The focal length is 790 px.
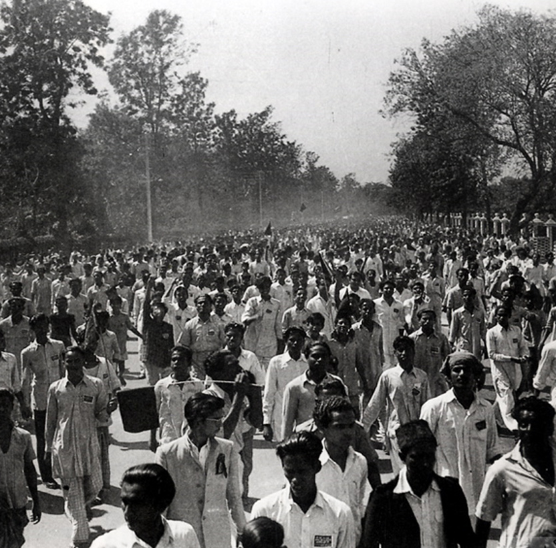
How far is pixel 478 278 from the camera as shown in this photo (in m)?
13.0

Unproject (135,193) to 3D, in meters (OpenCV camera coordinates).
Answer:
(-6.88, -3.89, 38.21)

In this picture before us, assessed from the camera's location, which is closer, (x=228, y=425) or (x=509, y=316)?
(x=228, y=425)

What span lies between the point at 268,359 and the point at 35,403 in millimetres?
3630

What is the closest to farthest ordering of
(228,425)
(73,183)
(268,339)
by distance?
(228,425), (268,339), (73,183)

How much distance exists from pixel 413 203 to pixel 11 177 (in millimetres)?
41684

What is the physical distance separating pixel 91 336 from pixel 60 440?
9.98 ft

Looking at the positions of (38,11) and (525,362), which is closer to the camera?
(525,362)

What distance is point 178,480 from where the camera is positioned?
13.4ft

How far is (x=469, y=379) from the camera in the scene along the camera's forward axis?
492 cm

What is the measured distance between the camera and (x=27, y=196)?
27.2 m

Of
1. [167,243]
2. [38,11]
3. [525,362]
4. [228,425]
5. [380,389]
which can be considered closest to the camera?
[228,425]

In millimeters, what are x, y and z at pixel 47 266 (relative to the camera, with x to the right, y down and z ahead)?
(-5675, -181, 19446)

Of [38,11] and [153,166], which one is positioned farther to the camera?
[153,166]

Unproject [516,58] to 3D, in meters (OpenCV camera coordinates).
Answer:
(8.20, -7.38, 26.99)

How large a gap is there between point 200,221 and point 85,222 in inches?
914

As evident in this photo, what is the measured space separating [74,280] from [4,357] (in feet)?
17.7

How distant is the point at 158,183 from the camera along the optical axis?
129ft

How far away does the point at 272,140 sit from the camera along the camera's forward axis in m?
64.6

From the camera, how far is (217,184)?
191ft

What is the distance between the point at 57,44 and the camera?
21458 mm

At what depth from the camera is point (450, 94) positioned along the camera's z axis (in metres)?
29.0

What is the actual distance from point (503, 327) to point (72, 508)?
4.66 metres
